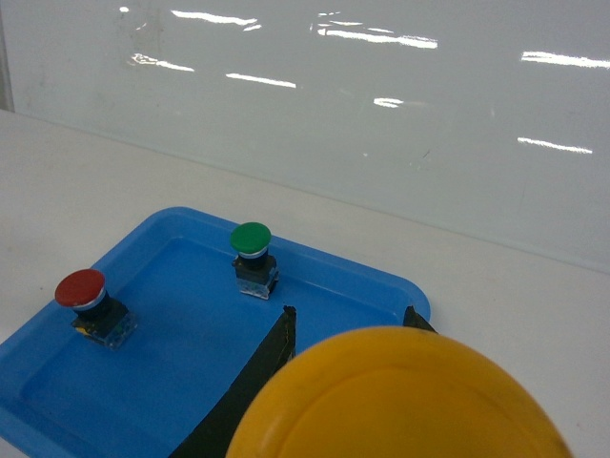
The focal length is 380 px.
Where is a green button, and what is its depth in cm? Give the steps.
Pixel: (251, 238)
Edge pixels: (231, 238), (270, 238)
Span in pixels = 270 - 231 = 39 px
Actual span: about 3.6 cm
Depth = focal length * actual span / span in pixels = 380 * 3.6 / 39 = 35.1 cm
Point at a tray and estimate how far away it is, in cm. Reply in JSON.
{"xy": [77, 398], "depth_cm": 31.7}
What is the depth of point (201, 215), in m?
0.44
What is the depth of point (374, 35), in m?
0.44
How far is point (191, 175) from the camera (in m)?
0.56
